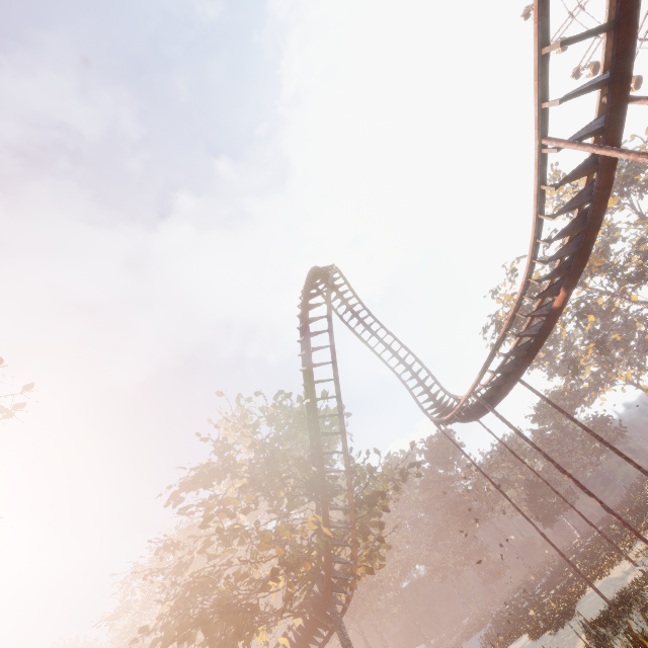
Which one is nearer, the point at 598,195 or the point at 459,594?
the point at 598,195

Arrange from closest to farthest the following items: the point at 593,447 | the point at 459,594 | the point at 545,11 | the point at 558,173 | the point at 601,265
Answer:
the point at 545,11
the point at 601,265
the point at 558,173
the point at 593,447
the point at 459,594

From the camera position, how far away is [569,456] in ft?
189

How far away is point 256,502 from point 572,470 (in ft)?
222

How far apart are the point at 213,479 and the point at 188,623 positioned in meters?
6.74

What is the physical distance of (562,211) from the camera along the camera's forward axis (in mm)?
8414

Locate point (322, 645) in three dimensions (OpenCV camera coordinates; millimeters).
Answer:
(-89, 18790, 18938)

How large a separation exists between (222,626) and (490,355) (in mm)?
18398

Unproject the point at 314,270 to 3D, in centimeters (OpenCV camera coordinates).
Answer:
(-64, -351, 2142)

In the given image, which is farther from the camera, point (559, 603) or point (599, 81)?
point (559, 603)

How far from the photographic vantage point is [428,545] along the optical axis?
7688 centimetres

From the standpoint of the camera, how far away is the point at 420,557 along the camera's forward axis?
245 ft

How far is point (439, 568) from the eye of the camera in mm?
72000

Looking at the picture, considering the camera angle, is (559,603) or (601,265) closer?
(559,603)

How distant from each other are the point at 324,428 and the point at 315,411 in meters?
7.09

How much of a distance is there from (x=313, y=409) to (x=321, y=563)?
24.6 ft

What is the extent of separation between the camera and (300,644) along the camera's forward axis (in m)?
18.8

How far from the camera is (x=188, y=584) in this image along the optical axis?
50.8 feet

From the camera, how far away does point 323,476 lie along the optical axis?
50.1 ft

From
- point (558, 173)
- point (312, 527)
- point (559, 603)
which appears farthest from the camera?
point (558, 173)

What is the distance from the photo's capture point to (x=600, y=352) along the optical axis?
42.8m

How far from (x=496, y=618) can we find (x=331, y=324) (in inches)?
1994

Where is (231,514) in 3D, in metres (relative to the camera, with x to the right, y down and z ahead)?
(-4.78, 9.86, 16.73)
